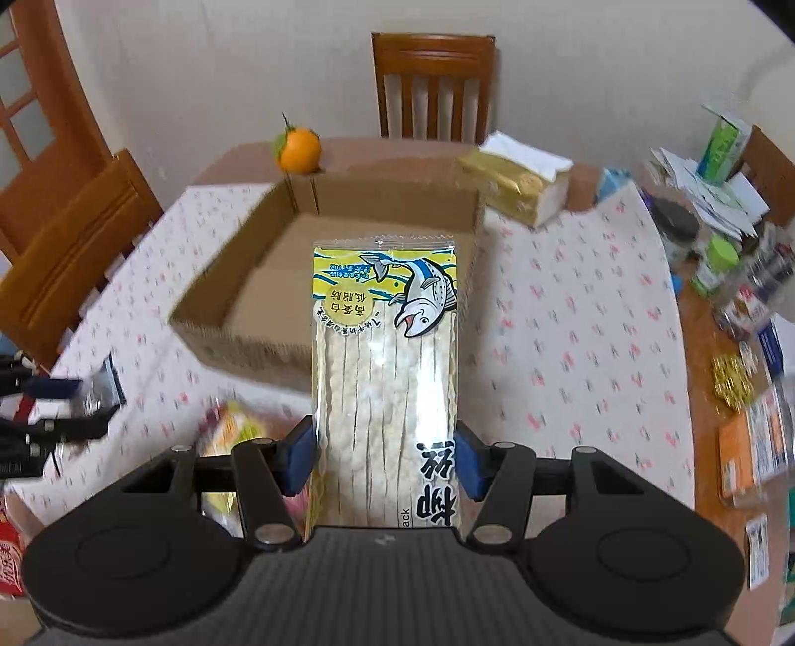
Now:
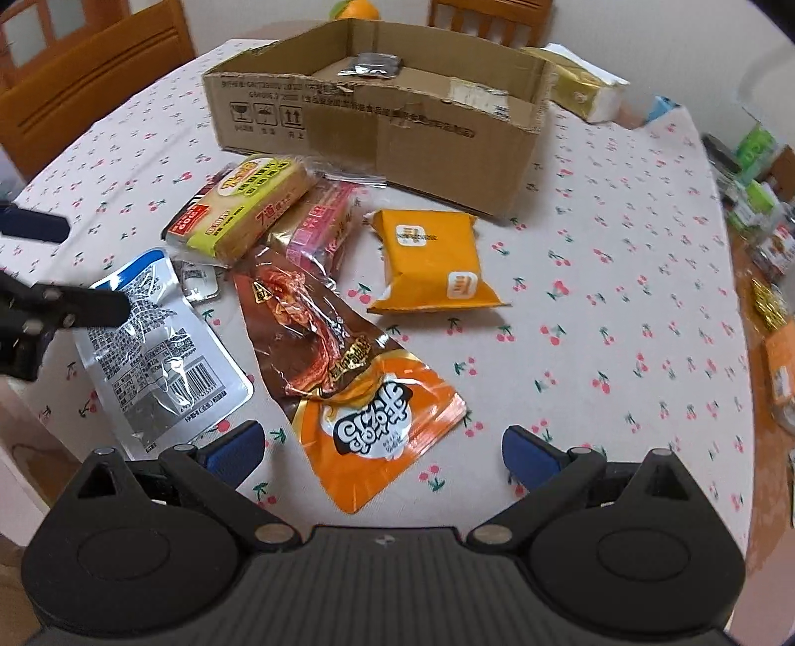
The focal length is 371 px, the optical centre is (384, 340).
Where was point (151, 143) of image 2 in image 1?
[145, 352]
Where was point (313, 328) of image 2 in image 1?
hidden
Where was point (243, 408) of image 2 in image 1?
hidden
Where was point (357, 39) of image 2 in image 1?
[299, 197]
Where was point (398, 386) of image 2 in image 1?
hidden
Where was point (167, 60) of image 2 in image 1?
[136, 220]
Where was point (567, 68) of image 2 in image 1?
[506, 175]
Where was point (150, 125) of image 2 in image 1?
[138, 325]
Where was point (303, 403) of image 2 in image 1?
hidden
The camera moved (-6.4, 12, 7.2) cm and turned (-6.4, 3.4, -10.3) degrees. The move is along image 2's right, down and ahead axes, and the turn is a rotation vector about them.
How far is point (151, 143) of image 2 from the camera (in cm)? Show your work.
In image 1: (145, 352)
Lens distortion: too large to triangulate
Depth ≈ 28.2 cm
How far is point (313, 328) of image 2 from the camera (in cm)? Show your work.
In image 1: hidden, so can't triangulate
Depth ≈ 16.9 cm
